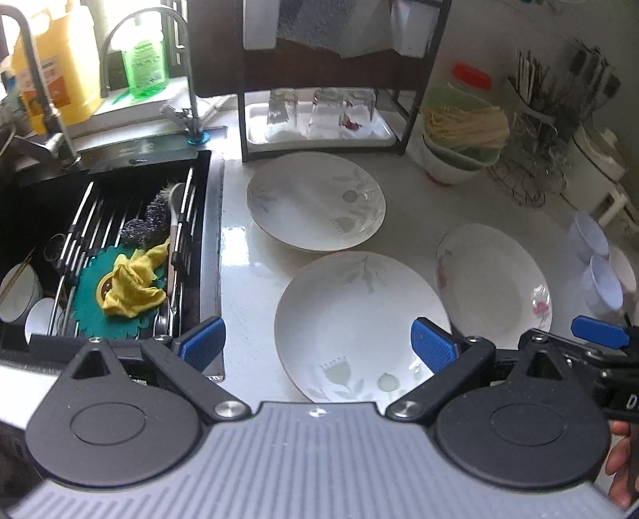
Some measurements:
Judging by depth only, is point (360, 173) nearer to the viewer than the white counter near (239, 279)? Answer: no
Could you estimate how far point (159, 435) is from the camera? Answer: 4.5 centimeters
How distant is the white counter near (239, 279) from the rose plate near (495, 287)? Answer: 34.5 centimeters
